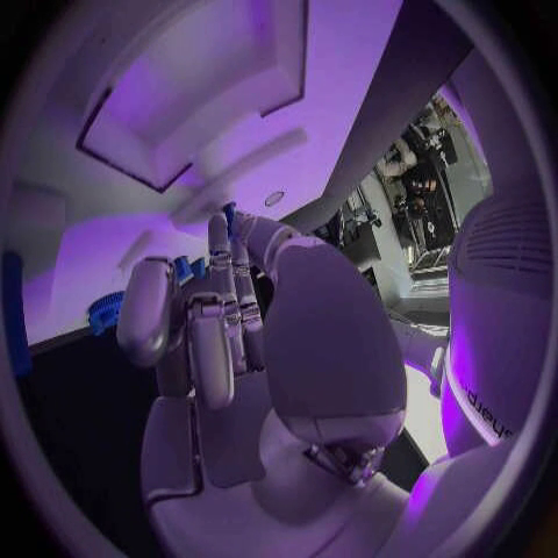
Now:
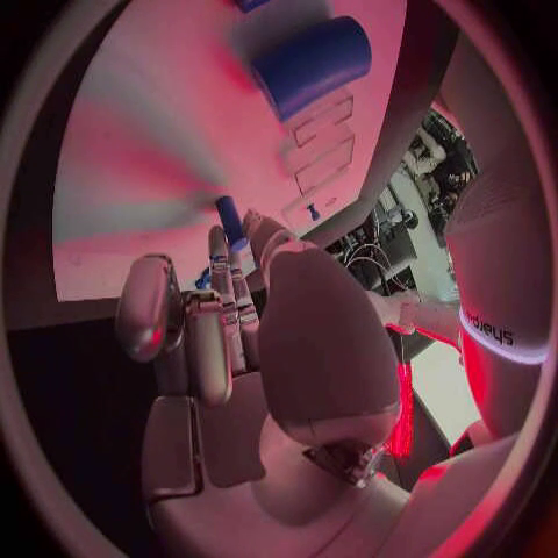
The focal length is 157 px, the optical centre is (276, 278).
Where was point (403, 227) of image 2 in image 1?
[368, 227]
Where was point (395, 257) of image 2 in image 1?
[359, 256]
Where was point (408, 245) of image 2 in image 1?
[372, 245]
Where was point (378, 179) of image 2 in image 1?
[354, 171]
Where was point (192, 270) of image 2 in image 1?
[72, 310]
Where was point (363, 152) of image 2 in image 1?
[340, 108]
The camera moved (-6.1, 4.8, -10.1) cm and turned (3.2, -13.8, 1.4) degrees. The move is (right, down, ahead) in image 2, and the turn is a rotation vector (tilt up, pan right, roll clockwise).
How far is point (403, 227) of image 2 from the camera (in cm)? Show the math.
In image 1: (368, 227)
Lens distortion: too large to triangulate
Depth ≈ 126.4 cm
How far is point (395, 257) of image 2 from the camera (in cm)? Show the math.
In image 1: (359, 256)
Lens distortion: too large to triangulate
Depth ≈ 131.5 cm
